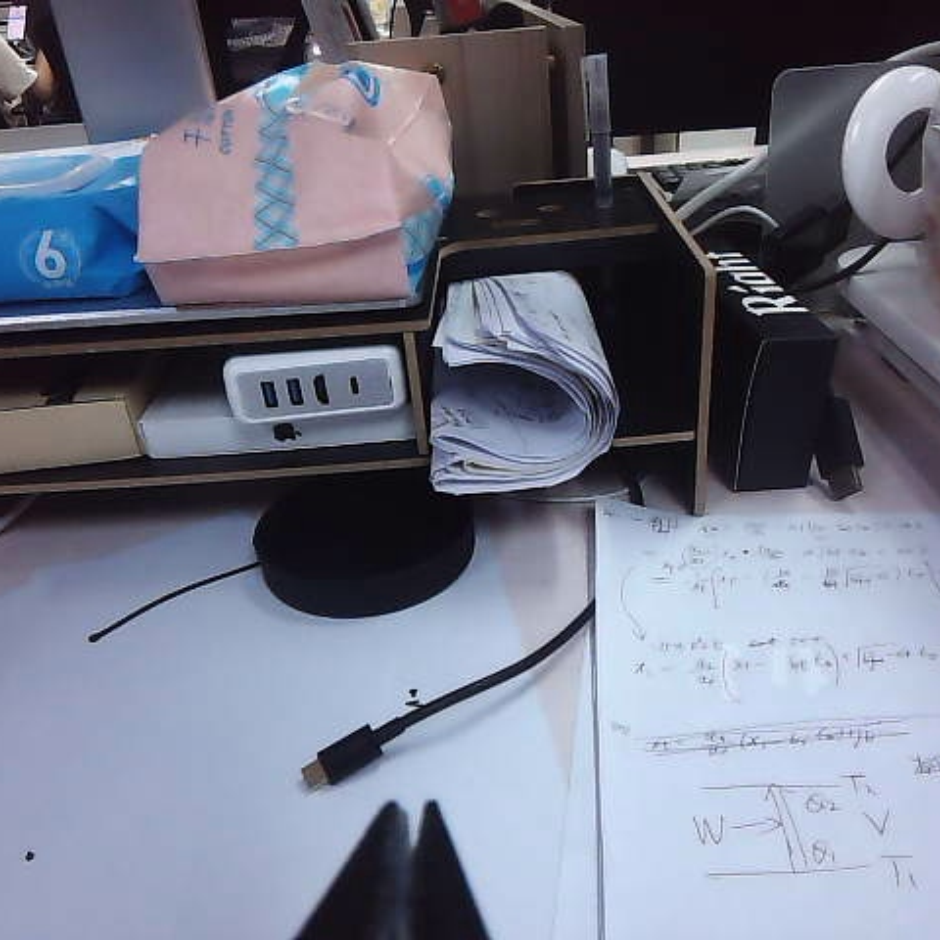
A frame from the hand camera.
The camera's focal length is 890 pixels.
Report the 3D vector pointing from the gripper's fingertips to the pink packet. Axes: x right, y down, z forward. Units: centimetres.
(-7.1, -15.1, 26.0)
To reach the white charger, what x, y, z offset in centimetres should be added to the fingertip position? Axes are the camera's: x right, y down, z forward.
(-7.3, -7.2, 29.4)
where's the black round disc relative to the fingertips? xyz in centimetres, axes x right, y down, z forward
(-5.0, 0.0, 28.8)
